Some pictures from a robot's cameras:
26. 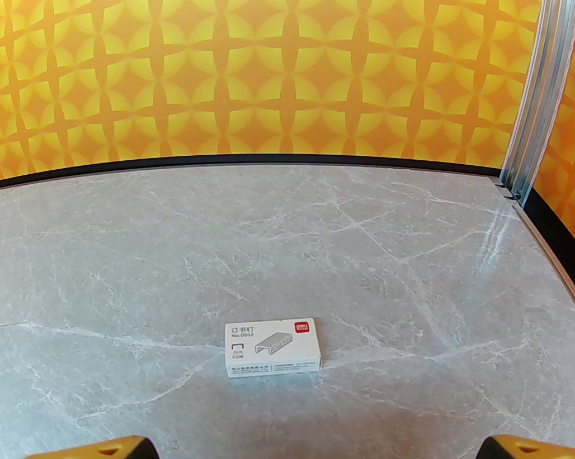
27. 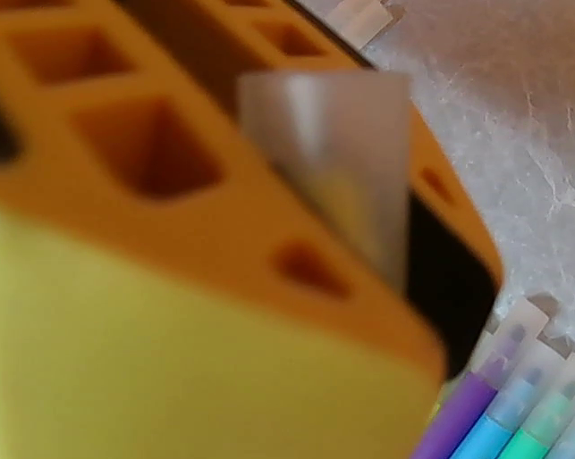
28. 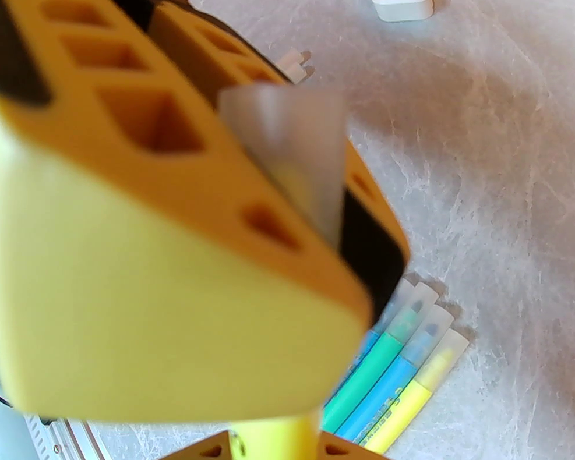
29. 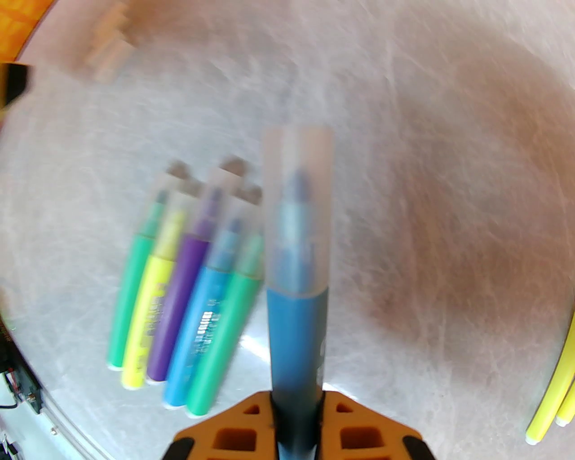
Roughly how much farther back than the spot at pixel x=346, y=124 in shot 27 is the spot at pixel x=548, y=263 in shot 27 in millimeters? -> Around 179 mm, I think.
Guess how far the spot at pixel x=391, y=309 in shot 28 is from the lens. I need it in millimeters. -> 222 mm or so.
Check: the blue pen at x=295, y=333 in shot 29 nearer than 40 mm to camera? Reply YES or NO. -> NO.
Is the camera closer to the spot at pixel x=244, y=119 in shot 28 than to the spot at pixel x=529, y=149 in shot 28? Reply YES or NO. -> YES.
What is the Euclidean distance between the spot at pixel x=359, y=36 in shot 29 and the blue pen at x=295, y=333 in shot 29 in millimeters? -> approx 155 mm
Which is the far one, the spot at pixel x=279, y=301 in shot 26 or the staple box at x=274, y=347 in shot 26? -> the spot at pixel x=279, y=301 in shot 26
